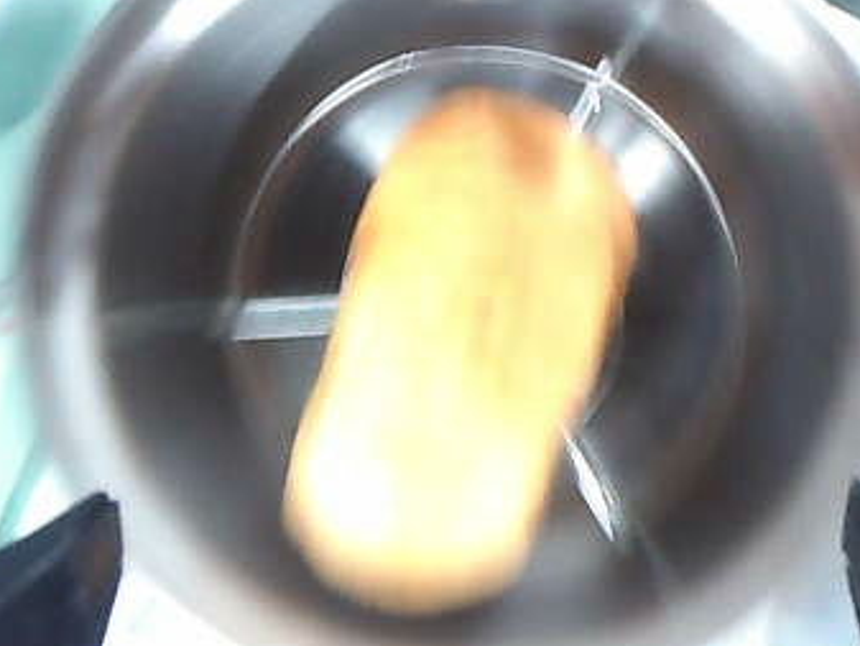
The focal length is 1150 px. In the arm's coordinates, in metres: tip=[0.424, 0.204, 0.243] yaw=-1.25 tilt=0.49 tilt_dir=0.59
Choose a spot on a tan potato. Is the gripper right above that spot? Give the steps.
Tan potato: at (455, 351)
Spot straight below the gripper: (544, 467)
Gap right in the image ≈ -0.015 m
Gap up in the image ≈ 0.020 m
Image right, in the arm's axes = (cos(yaw), sin(yaw)) = (cos(-1.25), sin(-1.25)) = (0.315, -0.949)
Image up, in the arm's axes = (-sin(yaw), cos(yaw)) = (0.949, 0.315)
Move = gap right · image right + gap up · image up = -0.015 · (0.315, -0.949) + 0.020 · (0.949, 0.315) = (0.014, 0.021) m
Target = tip + move = (0.424, 0.204) + (0.014, 0.021) = (0.438, 0.225) m
Distance to move = √(0.014² + 0.021²) = 0.025 m
Lined up (within 0.02 m)? 0.025 ≥ 0.02, so no
